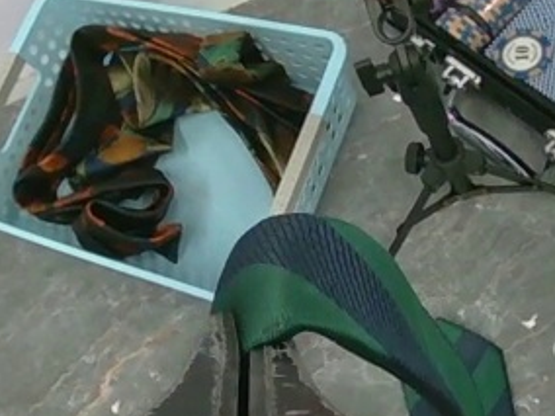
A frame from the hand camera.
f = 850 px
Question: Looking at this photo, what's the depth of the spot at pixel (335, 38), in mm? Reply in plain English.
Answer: Seen from the camera, the spot at pixel (335, 38) lies at a depth of 601 millimeters.

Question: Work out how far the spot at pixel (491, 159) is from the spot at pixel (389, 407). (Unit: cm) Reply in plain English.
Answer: Measured in 3D, the distance from the spot at pixel (491, 159) to the spot at pixel (389, 407) is 19.2 centimeters.

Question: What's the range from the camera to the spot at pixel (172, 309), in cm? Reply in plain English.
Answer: Looking through the camera, the spot at pixel (172, 309) is about 66.2 centimeters away.

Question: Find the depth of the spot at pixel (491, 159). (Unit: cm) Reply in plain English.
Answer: In this image, the depth of the spot at pixel (491, 159) is roughly 61.4 centimeters.

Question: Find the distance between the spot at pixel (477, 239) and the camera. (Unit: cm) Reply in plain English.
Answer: In camera coordinates, the spot at pixel (477, 239) has a depth of 59.9 centimeters.

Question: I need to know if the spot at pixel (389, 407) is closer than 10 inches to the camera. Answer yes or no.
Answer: no

